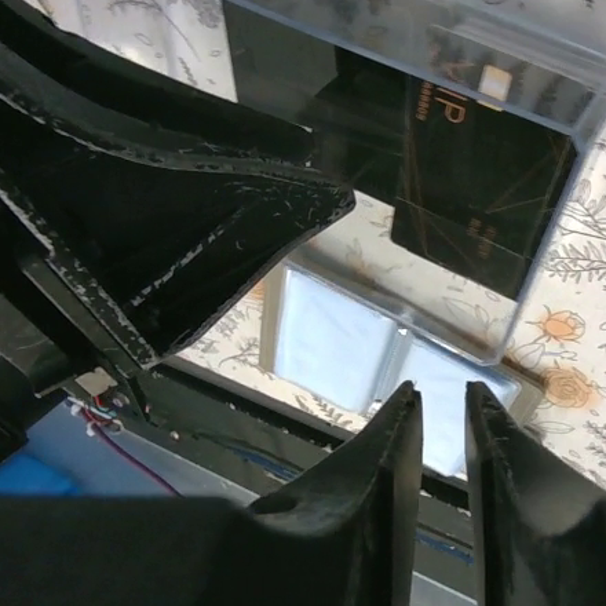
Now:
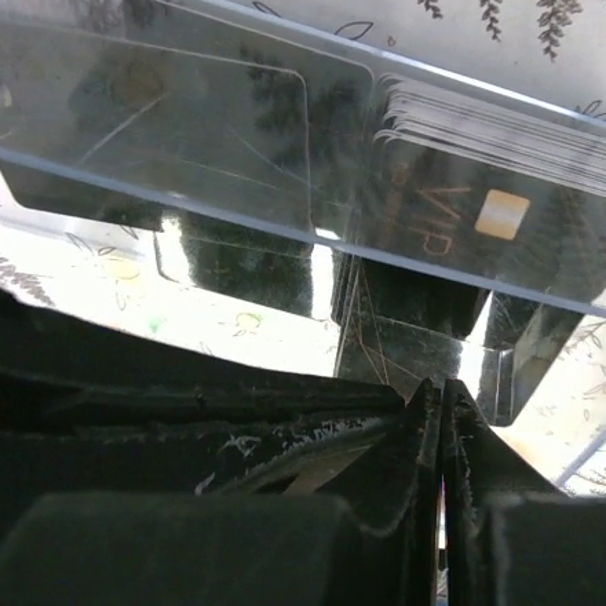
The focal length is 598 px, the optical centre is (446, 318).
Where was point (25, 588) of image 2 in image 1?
on the gripper
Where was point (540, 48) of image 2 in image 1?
out of view
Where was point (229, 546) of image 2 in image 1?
on the gripper
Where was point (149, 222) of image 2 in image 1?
hidden
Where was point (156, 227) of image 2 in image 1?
hidden
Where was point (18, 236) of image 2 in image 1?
hidden
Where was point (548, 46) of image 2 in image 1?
out of view
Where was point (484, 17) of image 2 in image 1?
out of view
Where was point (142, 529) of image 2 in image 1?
on the gripper
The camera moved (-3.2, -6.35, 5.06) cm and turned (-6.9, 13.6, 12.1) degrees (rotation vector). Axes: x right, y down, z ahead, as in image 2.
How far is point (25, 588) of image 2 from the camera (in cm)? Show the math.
Same point in image 1: it moves with the camera, so can't triangulate
Depth by eye ≈ 3.1 cm
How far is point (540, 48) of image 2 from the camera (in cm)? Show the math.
Same point in image 1: out of view, so can't triangulate
Depth by eye ≈ 12.5 cm
